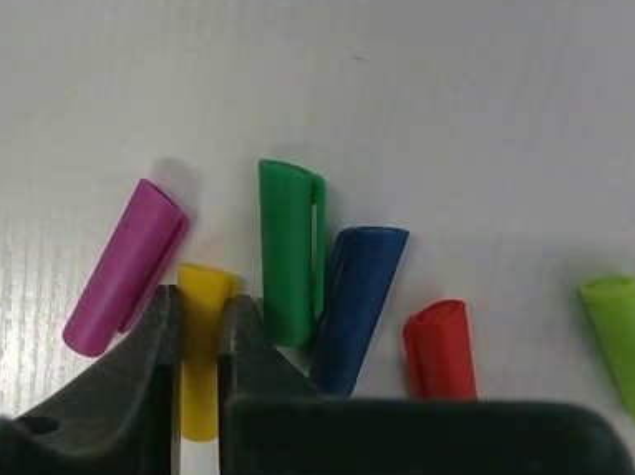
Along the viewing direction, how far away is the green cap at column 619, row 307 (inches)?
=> 5.8 in
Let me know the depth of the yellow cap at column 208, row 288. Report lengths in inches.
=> 5.7 in
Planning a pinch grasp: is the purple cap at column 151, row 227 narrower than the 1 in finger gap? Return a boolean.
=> true
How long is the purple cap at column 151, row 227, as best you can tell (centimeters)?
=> 4.1 cm
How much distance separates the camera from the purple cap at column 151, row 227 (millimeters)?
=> 142 mm
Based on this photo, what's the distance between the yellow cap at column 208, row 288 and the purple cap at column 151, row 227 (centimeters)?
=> 1.9 cm
